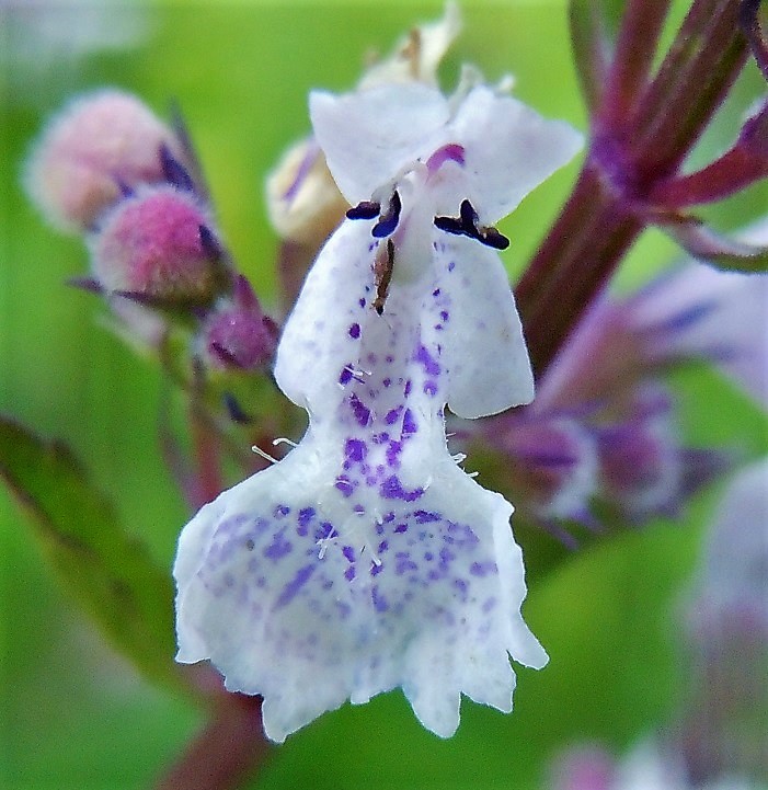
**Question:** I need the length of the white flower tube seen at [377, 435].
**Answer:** 0.4 inches end to end.

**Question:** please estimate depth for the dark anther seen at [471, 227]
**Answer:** I'd estimate 1.1 inches.

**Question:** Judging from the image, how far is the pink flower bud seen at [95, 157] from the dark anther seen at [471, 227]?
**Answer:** They're about 0.4 inches apart.

